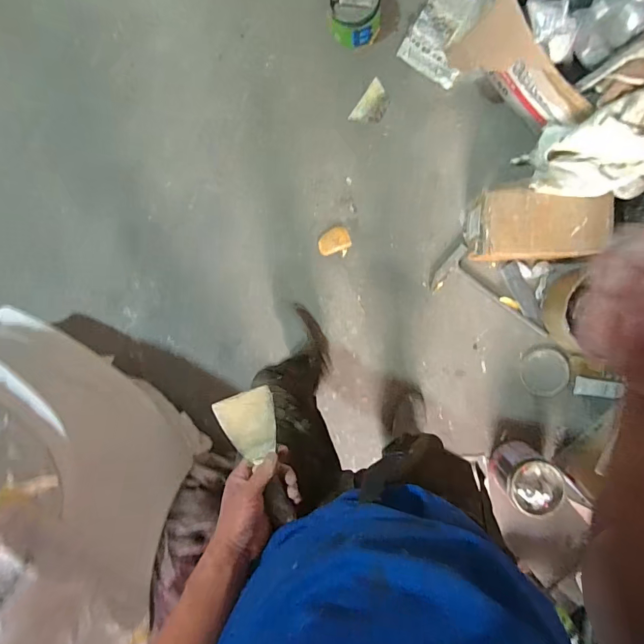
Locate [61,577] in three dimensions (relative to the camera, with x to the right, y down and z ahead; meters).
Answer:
(-0.389, 0.382, 0.606)

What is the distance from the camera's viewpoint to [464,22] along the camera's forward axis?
1152 millimetres

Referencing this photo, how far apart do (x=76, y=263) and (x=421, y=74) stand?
1234 mm

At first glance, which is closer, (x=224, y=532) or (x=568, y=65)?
(x=224, y=532)

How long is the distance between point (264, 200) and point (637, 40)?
3.061 feet

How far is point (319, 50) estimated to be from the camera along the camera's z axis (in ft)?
3.92

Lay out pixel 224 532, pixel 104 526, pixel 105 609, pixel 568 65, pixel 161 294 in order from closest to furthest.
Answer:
pixel 224 532, pixel 105 609, pixel 104 526, pixel 568 65, pixel 161 294

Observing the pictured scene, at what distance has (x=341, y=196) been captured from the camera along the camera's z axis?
123.1 centimetres

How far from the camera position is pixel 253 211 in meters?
1.26

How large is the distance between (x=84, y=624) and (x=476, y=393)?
1.07 meters

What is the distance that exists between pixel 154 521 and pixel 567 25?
1.34 meters

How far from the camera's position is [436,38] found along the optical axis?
1.16 meters

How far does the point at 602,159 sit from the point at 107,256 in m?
1.44

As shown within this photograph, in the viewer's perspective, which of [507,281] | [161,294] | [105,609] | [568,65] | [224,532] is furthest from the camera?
[161,294]

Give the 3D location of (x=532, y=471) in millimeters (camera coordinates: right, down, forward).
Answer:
(570, 403, 1097)

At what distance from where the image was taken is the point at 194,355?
53.09 inches

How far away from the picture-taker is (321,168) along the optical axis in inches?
48.23

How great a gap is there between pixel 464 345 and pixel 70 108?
4.782 ft

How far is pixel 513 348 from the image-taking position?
1205 mm

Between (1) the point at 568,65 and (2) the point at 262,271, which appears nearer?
(1) the point at 568,65

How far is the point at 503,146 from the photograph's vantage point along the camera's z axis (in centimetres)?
125.4

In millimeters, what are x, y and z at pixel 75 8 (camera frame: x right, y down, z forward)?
(-773, -981, 1270)
